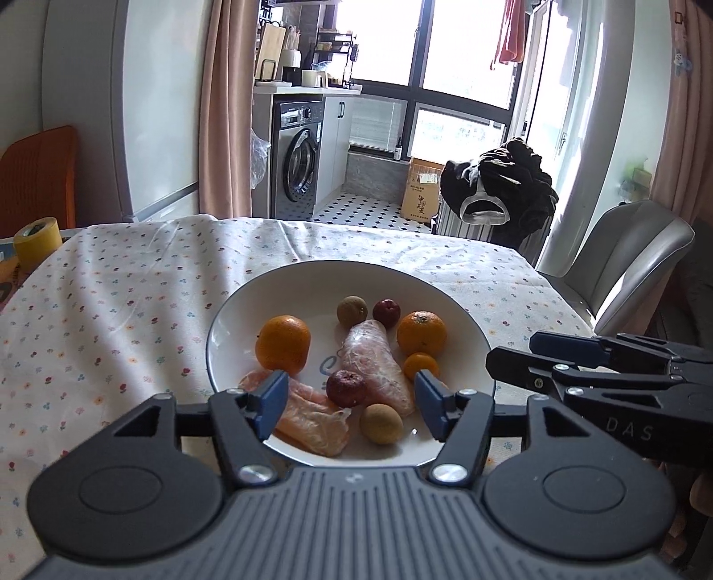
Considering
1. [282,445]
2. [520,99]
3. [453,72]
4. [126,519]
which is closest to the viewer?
[126,519]

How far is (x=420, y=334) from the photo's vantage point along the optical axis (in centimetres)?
25.2

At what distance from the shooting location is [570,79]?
39.69 inches

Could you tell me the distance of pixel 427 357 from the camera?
0.241 m

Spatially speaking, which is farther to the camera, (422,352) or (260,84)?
(260,84)

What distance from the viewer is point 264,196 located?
153.6 cm

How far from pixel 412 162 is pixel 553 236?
142.4 cm

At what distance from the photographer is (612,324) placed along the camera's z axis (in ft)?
2.380

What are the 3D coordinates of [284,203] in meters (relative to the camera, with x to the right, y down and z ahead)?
(-0.376, -0.526, 1.769)

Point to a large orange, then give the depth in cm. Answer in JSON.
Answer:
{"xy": [284, 342], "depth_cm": 21.9}

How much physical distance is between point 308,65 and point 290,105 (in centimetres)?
121.1

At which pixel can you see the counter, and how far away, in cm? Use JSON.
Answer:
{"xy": [111, 312], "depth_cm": 26.1}

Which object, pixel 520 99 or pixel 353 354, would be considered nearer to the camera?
pixel 353 354

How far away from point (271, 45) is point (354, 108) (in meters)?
1.303

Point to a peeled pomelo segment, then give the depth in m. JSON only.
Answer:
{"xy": [311, 422], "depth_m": 0.184}

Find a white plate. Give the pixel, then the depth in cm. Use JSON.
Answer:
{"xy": [463, 316], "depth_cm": 26.9}

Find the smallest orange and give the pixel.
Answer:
[420,364]

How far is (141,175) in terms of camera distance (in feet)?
2.526

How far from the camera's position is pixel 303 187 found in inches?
75.42

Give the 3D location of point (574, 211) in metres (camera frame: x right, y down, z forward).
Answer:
(0.840, -0.327, 1.018)

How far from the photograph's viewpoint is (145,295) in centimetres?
29.2

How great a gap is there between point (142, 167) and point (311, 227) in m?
0.685
